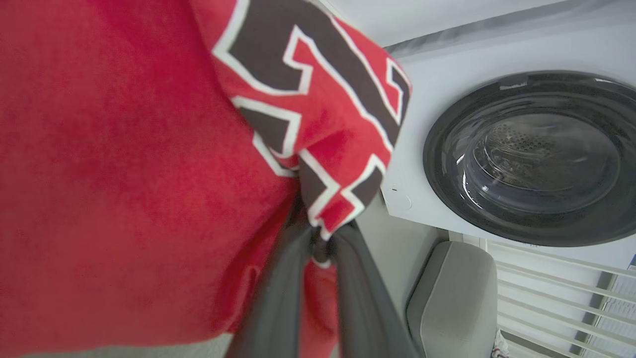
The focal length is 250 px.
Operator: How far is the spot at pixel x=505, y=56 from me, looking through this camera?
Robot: About 39.0 centimeters
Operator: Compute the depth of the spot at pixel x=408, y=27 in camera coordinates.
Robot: About 55.4 centimeters
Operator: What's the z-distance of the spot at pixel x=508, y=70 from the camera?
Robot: About 39.8 centimeters
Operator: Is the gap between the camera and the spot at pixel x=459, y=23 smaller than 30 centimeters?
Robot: No
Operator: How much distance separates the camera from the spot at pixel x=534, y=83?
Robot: About 38.4 centimeters
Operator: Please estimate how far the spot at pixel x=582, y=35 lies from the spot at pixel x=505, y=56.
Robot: About 9.7 centimeters
